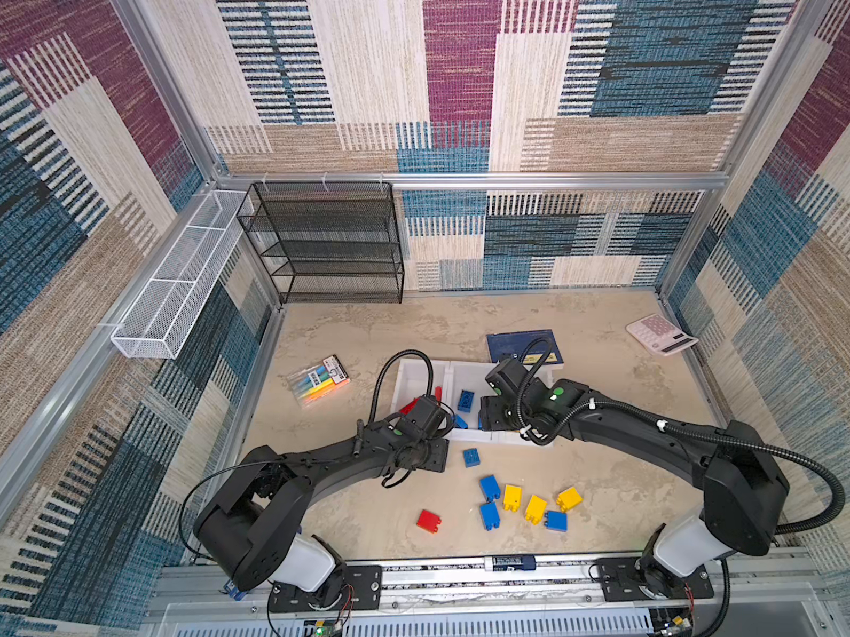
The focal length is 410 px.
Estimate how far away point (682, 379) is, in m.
1.039
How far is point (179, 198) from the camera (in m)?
0.847
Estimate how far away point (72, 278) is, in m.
0.603
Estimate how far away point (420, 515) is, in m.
0.820
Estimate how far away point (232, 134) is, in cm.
88.0
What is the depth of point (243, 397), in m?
1.069
